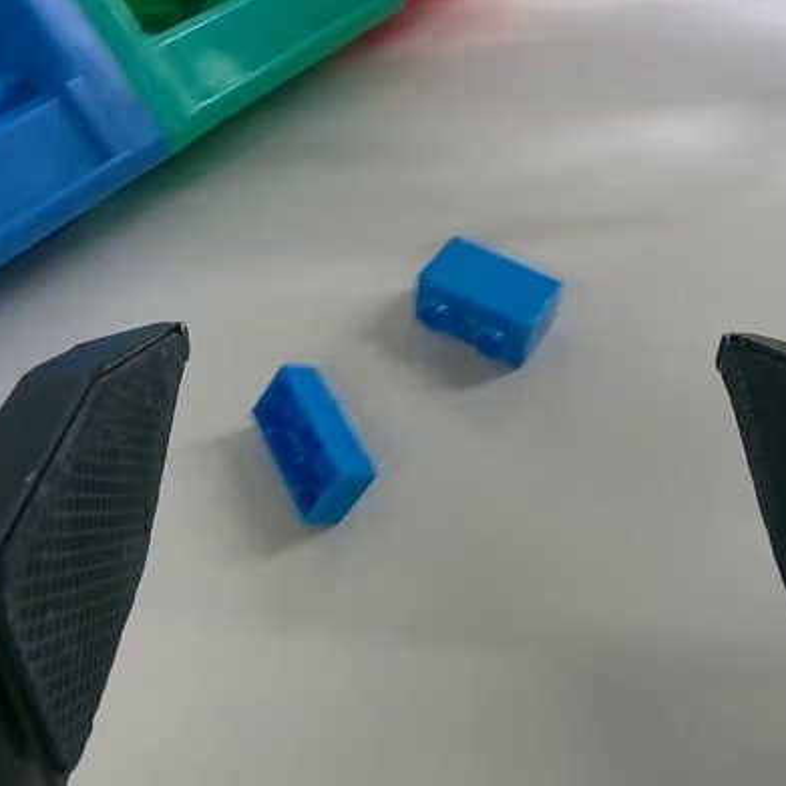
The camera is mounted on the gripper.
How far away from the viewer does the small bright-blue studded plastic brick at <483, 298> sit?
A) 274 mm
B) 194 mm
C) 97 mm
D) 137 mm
B) 194 mm
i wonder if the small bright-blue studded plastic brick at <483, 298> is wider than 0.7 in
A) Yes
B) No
A) Yes
